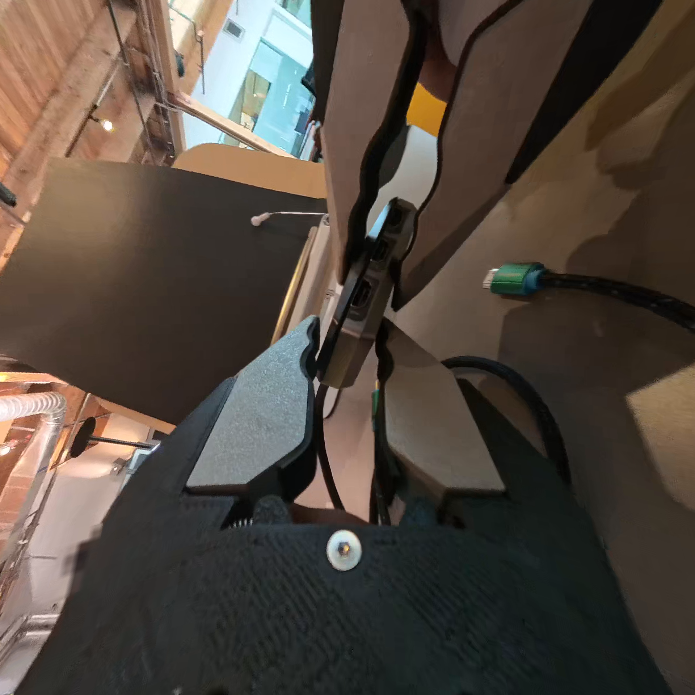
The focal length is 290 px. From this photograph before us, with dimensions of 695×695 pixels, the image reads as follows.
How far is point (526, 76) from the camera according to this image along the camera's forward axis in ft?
0.26

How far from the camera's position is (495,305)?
0.19 m

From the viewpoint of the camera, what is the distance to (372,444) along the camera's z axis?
0.27 meters

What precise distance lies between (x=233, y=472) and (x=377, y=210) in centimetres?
46.9

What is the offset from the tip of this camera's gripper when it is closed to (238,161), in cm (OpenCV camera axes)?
(-13.1, -20.9, 19.9)

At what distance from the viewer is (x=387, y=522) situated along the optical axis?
0.21m

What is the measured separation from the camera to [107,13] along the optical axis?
3577mm

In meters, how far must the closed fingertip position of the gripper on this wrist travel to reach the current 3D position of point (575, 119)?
0.19

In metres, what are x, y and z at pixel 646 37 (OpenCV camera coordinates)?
(0.157, -0.162, 0.153)

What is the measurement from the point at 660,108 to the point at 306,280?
250mm

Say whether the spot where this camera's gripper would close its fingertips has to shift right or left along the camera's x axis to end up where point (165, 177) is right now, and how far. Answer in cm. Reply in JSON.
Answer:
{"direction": "left", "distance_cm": 22.7}

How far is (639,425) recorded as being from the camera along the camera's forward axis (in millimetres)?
109

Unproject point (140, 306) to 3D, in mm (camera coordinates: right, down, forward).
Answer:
(-242, -48, 342)

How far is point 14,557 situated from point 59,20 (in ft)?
22.50

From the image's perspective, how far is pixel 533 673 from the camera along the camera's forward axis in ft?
0.12

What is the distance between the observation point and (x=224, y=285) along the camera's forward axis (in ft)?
1.07

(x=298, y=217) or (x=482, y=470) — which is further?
(x=298, y=217)

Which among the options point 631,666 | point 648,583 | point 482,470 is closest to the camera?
point 631,666

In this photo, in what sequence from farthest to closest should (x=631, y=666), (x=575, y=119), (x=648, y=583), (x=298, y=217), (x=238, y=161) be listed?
(x=238, y=161) → (x=298, y=217) → (x=575, y=119) → (x=648, y=583) → (x=631, y=666)

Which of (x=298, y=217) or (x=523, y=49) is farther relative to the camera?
(x=298, y=217)

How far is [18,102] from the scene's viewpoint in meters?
2.94

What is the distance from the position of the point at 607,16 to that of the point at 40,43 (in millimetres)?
5211

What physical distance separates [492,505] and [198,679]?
0.181 ft

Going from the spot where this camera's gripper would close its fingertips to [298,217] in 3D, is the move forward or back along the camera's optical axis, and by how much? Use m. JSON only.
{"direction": "forward", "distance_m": 0.175}

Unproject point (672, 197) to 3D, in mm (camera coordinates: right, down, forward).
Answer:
(135, -62, 122)

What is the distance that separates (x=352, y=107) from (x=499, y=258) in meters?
0.14
